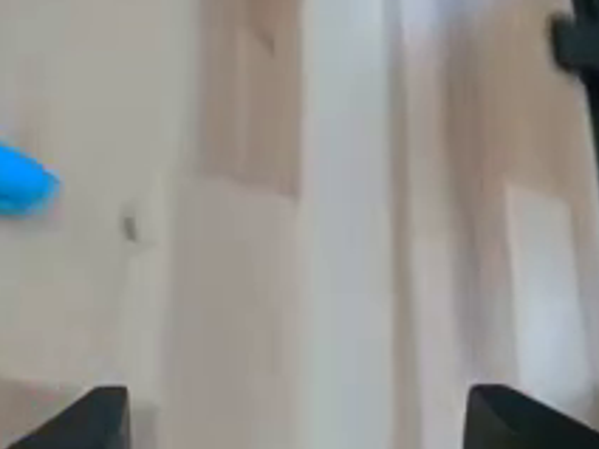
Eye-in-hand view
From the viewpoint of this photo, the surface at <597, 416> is 0.32 meters away.
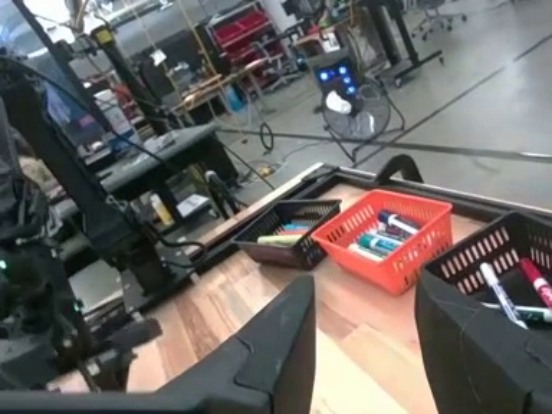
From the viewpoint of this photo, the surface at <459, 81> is 3.85 meters away.
